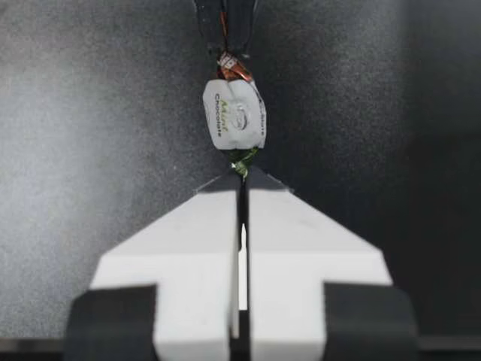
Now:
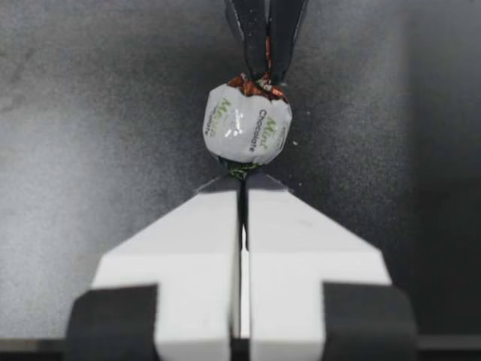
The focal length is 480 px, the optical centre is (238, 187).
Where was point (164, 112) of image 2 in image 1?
[148, 69]
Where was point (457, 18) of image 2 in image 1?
out of view
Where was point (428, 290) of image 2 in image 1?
[421, 247]
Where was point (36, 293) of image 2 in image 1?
[29, 260]
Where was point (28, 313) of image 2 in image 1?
[23, 280]
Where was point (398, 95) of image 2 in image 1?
[395, 43]
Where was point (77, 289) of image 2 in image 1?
[69, 255]
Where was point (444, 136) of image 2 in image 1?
[442, 87]
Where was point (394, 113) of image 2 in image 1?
[390, 63]
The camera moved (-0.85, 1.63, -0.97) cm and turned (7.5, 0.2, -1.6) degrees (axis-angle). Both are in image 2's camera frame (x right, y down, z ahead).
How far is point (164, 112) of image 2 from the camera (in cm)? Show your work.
In image 1: (148, 69)
Lens distortion: small
Without the rotation = (148, 69) rotated by (-7.5, -0.2, 1.6) degrees = (151, 131)
Disparity in y = 131 - 112 = 19 px
Pixels from centre = 131 - 187 = -56 px
Depth = (focal length * move down - pixels from centre * move ahead) / disparity = (480 * 1.63 - (-56) * (-0.97)) / 19 = (782.4 - 54.32) / 19 = 728.08 / 19 = 38.3 cm
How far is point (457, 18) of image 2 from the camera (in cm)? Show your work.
In image 1: out of view, so can't triangulate
Depth ~ 40.6 cm
